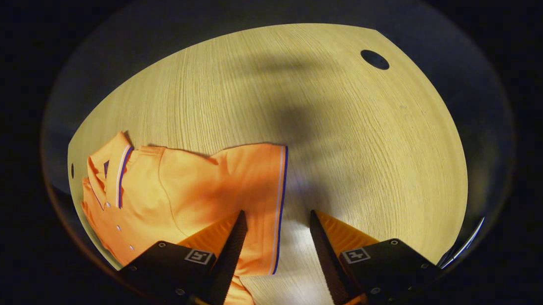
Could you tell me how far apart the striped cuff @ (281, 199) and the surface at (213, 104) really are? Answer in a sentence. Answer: The 3D distance between the striped cuff @ (281, 199) and the surface at (213, 104) comes to 13.3 centimeters.
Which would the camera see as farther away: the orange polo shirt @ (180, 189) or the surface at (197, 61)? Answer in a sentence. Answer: Of the orange polo shirt @ (180, 189) and the surface at (197, 61), the one sitting further away is the surface at (197, 61).
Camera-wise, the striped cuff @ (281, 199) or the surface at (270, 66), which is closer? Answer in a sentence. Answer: Looking at the striped cuff @ (281, 199) and the surface at (270, 66), what sits nearer the lens is the striped cuff @ (281, 199).
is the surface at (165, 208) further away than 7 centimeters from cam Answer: yes
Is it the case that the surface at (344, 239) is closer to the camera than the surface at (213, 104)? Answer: yes
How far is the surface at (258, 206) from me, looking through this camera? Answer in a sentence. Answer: The camera is separated from the surface at (258, 206) by 13.7 centimeters.
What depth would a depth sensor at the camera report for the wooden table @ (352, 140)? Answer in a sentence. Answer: The wooden table @ (352, 140) has a depth from the camera of 14.3 centimeters.
